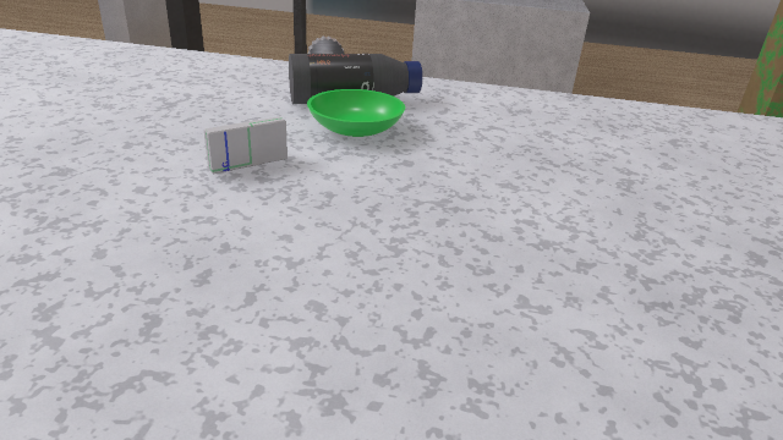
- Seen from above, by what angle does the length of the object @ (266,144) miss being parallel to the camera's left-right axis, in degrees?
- 34 degrees.
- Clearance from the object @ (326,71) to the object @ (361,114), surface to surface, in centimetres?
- 0.6 cm.
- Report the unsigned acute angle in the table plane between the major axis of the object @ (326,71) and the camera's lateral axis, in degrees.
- 14 degrees.
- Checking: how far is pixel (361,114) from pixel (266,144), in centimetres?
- 11.9 cm.
